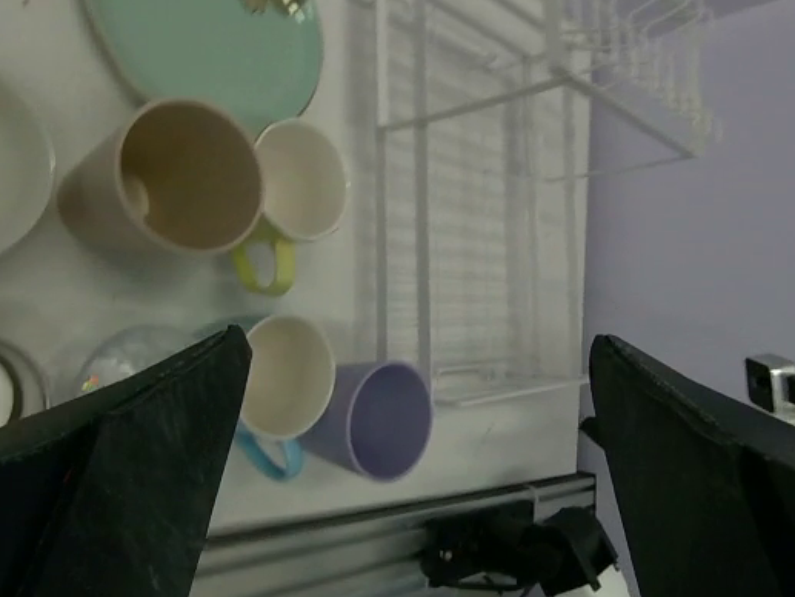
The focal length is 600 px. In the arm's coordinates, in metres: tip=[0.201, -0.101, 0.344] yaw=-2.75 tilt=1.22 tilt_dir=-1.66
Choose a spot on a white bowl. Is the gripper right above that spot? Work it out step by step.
White bowl: at (3, 163)
Going straight down, the gripper lands at: (0, 332)
Error right in the image ≈ -0.008 m
Error up in the image ≈ 0.102 m
Image right, in the arm's axes = (cos(yaw), sin(yaw)) = (cos(-2.75), sin(-2.75)) = (-0.924, -0.382)
Image up, in the arm's axes = (-sin(yaw), cos(yaw)) = (0.382, -0.924)
Move = error right × image right + error up × image up = -0.008 × (-0.924, -0.382) + 0.102 × (0.382, -0.924) = (0.046, -0.091) m
Target = tip + move = (0.201, -0.101) + (0.046, -0.091) = (0.247, -0.192) m
Length of the move = √(0.046² + (-0.091)²) = 0.102 m
Lined up (within 0.02 m)? 0.102 ≥ 0.02, so no
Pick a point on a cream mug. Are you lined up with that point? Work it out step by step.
Cream mug: at (305, 174)
Going straight down, the gripper lands at: (0, 332)
Error right in the image ≈ 0.157 m
Error up in the image ≈ 0.117 m
Image right, in the arm's axes = (cos(yaw), sin(yaw)) = (cos(-2.75), sin(-2.75)) = (-0.924, -0.382)
Image up, in the arm's axes = (-sin(yaw), cos(yaw)) = (0.382, -0.924)
Move = error right × image right + error up × image up = 0.157 × (-0.924, -0.382) + 0.117 × (0.382, -0.924) = (-0.100, -0.168) m
Target = tip + move = (0.201, -0.101) + (-0.100, -0.168) = (0.101, -0.269) m
Length of the move = √((-0.100)² + (-0.168)²) = 0.196 m
Lined up (within 0.02 m)? 0.196 ≥ 0.02, so no
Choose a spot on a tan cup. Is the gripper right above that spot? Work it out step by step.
Tan cup: at (171, 183)
Going straight down, the gripper lands at: (0, 332)
Error right in the image ≈ 0.084 m
Error up in the image ≈ 0.103 m
Image right, in the arm's axes = (cos(yaw), sin(yaw)) = (cos(-2.75), sin(-2.75)) = (-0.924, -0.382)
Image up, in the arm's axes = (-sin(yaw), cos(yaw)) = (0.382, -0.924)
Move = error right × image right + error up × image up = 0.084 × (-0.924, -0.382) + 0.103 × (0.382, -0.924) = (-0.038, -0.127) m
Target = tip + move = (0.201, -0.101) + (-0.038, -0.127) = (0.163, -0.228) m
Length of the move = √((-0.038)² + (-0.127)²) = 0.133 m
Lined up (within 0.02 m)? 0.133 ≥ 0.02, so no
